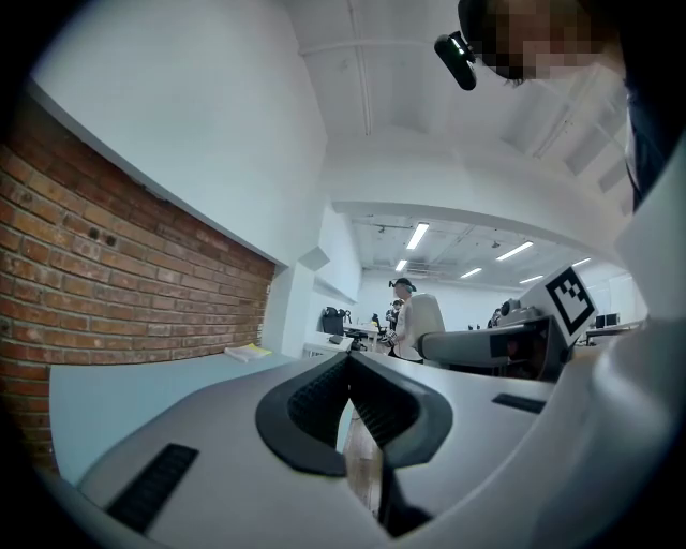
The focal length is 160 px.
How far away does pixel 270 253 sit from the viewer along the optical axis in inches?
40.36

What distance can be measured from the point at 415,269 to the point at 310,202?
4.725m

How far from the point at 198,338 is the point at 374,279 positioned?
16.906 ft

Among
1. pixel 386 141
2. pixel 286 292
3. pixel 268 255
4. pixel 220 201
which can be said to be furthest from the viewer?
pixel 386 141

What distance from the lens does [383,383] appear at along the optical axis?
0.238 feet

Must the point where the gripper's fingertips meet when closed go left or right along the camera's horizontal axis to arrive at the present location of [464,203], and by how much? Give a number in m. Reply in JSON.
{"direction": "right", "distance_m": 1.151}

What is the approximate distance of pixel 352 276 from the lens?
13.551 feet

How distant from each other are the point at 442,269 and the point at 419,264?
82.0cm

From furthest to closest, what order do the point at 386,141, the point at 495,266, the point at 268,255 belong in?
the point at 495,266
the point at 386,141
the point at 268,255

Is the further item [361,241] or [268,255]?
[361,241]

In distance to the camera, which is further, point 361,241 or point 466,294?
point 466,294

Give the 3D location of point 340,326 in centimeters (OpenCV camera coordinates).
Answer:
(-7.6, 101.4, 291.7)

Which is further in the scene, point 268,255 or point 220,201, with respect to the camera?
point 268,255

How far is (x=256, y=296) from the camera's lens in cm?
111.6

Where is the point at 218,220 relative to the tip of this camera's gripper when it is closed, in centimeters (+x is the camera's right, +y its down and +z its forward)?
(-57.8, -28.7, 49.6)

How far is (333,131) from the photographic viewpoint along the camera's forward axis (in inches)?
63.44

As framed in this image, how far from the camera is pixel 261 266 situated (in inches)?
44.85

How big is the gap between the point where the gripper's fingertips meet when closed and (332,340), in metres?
1.780

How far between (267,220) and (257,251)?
20.8 cm

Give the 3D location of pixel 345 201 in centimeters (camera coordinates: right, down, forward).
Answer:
(1.2, -68.0, 147.6)

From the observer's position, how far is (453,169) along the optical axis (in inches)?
54.19

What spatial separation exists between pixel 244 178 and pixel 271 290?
856 millimetres

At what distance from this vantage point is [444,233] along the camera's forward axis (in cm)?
350.2

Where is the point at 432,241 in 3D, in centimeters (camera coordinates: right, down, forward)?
(235.8, -81.1, 399.3)

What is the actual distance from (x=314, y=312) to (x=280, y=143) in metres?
2.055

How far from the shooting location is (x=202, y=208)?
0.516 meters

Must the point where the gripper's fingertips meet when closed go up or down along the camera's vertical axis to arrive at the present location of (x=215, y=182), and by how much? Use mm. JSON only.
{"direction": "up", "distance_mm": 447}
